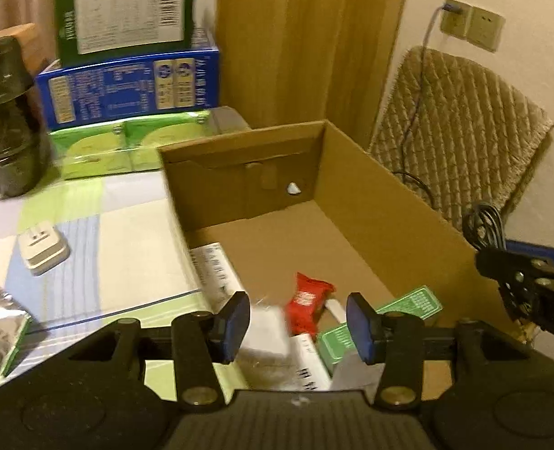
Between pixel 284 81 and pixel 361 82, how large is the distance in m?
0.239

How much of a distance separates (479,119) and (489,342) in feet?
2.166

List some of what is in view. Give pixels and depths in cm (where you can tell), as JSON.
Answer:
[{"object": "green card", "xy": [415, 303], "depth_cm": 27.9}, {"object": "white plug adapter", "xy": [42, 248], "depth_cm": 34.2}, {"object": "white block", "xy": [264, 337]}, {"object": "open cardboard box", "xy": [388, 219], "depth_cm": 34.4}, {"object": "red snack packet", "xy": [309, 300], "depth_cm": 32.6}, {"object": "dark jar", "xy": [3, 120]}]

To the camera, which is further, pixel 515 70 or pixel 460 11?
pixel 460 11

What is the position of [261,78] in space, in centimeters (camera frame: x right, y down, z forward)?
(-3.8, -32.4, 70.3)

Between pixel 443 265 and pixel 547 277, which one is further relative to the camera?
pixel 443 265

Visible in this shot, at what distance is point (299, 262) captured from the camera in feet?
1.310

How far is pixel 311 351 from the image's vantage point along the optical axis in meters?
0.283

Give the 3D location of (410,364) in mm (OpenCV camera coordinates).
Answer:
(31, 33, 71)

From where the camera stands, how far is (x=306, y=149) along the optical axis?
410 mm

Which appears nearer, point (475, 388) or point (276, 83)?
point (475, 388)

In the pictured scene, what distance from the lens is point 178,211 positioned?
391 mm

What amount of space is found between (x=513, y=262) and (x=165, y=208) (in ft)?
1.365

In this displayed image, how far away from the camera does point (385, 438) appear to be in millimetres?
48

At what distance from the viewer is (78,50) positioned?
14.09 inches

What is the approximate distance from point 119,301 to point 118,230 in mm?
114

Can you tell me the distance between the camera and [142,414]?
53 millimetres

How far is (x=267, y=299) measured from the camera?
35.8cm
